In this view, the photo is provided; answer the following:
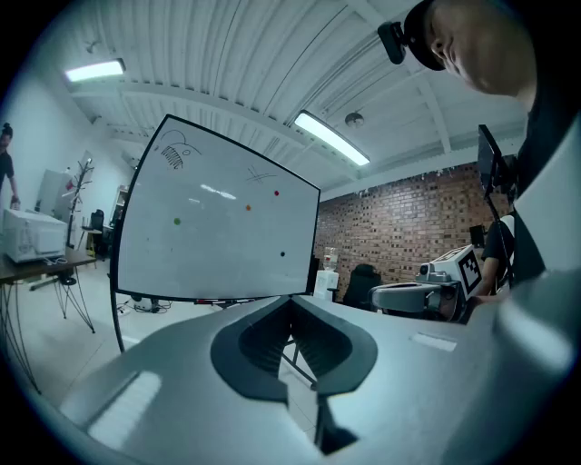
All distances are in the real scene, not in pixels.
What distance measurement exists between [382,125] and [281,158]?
74.16 inches

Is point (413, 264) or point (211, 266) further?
point (413, 264)

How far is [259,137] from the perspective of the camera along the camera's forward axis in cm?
208.2

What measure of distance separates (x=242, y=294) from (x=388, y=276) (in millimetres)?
2034

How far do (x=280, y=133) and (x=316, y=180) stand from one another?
1660 mm

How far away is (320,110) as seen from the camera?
4.669 feet

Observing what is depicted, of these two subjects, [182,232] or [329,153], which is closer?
[182,232]

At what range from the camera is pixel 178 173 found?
1.699 feet

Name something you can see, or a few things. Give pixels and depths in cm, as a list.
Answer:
- board (217, 231): 64.8 cm

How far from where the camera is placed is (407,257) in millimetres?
1574

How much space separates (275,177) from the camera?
87.7 cm

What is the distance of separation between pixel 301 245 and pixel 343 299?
164.3cm

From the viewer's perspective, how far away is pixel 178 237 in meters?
0.528

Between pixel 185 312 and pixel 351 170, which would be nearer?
pixel 185 312

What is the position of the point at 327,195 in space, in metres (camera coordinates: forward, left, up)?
(3.315, -0.909, 0.873)

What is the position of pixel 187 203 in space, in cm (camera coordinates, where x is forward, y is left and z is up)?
(55.4, 48.9, 12.6)

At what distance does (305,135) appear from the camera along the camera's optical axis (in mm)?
1938

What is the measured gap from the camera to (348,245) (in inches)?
99.16
